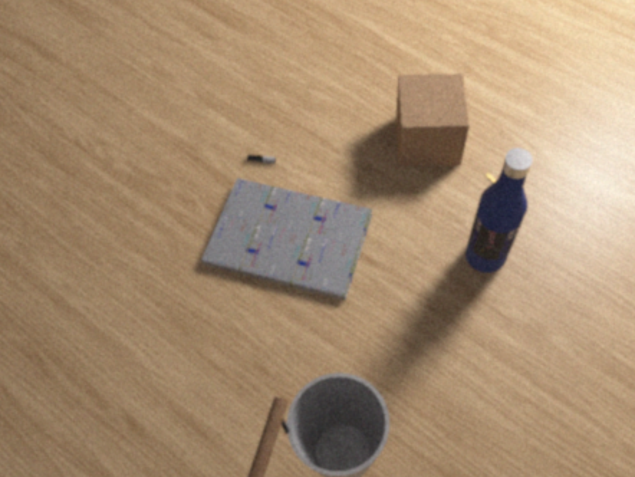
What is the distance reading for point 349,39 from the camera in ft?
3.790

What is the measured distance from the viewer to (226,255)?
0.945 metres

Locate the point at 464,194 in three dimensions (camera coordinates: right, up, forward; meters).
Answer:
(0.223, 0.066, 0.986)

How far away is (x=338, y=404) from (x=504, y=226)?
36.9 cm

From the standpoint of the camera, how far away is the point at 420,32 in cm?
115.4

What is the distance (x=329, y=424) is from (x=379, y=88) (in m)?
0.669

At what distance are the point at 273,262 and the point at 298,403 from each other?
1.473 ft

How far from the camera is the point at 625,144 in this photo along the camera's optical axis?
1011 millimetres

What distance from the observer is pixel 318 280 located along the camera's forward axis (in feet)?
3.003

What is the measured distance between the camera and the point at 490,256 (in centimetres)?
87.6

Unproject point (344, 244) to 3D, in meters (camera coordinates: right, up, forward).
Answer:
(0.039, -0.009, 0.940)

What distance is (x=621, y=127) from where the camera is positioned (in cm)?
102.8

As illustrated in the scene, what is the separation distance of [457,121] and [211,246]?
1.294 feet

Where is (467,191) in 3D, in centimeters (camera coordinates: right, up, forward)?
(22.8, 7.1, 98.8)

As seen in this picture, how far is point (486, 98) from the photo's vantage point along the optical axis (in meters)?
1.073

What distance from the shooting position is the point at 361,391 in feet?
1.680

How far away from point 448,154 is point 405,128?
0.307 ft

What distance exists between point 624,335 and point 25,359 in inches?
31.90
